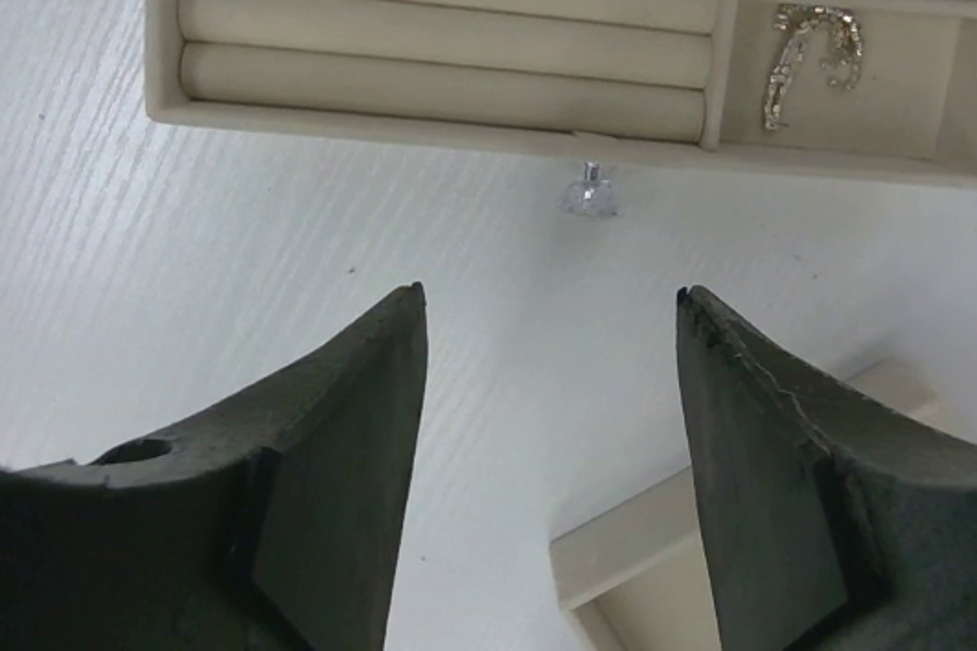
What is the remaining forward travel for the fingers to reach the jewelry at (797, 21)? A rough figure will do.
107 mm.
For alignment with the jewelry at (797, 21), would you move the gripper left or right?
Right.
